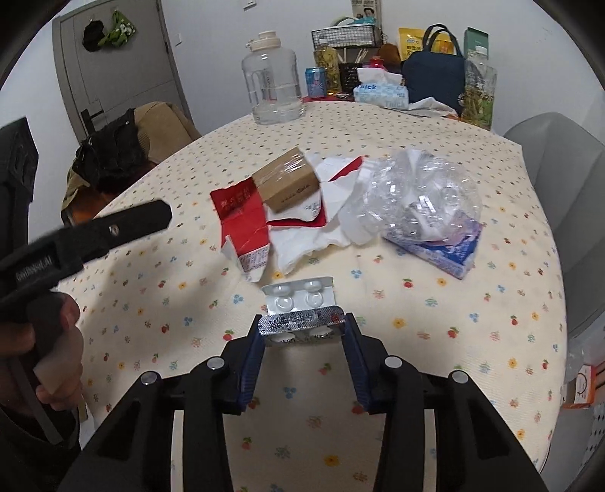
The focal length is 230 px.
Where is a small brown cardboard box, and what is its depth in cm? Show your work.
Pixel: (286, 180)
Opposite edges: (261, 196), (311, 166)
Span in pixels = sqrt((311 - 261)^2 + (196 - 166)^2) = 58 px
Real span: about 4.5 cm
Depth = focal length * real span / span in pixels = 230 * 4.5 / 58 = 17.8 cm
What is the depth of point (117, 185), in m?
0.50
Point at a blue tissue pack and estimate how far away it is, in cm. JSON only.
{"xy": [379, 94], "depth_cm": 44.0}
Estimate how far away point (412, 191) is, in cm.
13.7
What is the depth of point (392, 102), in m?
0.44
